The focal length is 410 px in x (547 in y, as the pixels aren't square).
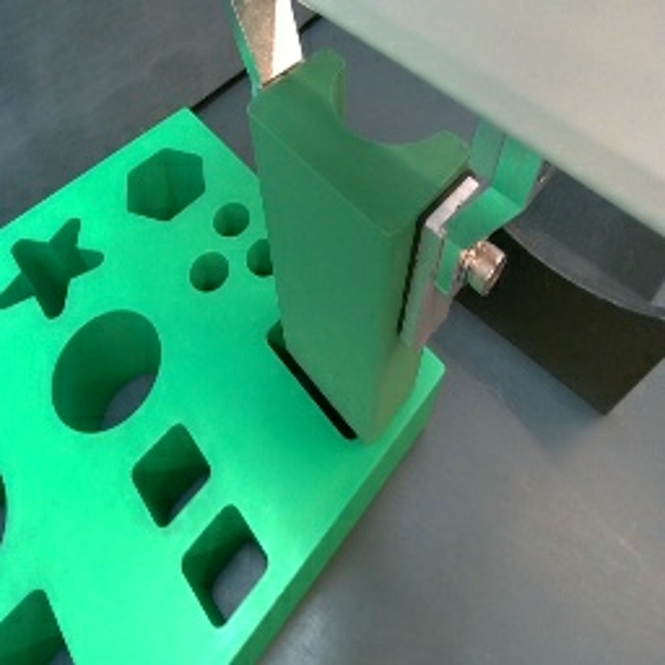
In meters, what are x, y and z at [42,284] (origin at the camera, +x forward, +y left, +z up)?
(0.245, 0.172, 0.023)

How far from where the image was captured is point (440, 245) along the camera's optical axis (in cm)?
10.3

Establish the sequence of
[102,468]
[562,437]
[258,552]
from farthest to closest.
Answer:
1. [562,437]
2. [258,552]
3. [102,468]

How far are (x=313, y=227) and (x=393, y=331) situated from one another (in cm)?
3.5

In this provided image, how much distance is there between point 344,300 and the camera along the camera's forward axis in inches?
5.15

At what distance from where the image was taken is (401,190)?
4.19 inches

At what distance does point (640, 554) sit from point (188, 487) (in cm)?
23.5

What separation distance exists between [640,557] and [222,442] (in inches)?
8.39

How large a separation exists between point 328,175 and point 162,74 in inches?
12.04

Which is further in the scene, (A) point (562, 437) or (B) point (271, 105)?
(A) point (562, 437)

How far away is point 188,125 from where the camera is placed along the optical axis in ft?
0.912

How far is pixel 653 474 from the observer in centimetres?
22.4

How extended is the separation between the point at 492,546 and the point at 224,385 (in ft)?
0.487

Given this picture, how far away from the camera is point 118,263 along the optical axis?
0.224 meters

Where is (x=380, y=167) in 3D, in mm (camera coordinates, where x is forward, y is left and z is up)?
(111, -15, 34)

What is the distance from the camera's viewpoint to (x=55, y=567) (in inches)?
6.18

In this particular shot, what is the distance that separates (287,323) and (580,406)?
18.5 centimetres

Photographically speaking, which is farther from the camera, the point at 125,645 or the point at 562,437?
the point at 562,437

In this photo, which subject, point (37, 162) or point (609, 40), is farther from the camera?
point (37, 162)

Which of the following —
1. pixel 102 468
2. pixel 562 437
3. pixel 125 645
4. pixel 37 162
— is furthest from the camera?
pixel 37 162

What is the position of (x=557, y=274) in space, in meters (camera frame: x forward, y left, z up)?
(0.213, -0.123, 0.024)

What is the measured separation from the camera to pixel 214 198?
0.807ft

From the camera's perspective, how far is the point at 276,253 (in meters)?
0.151
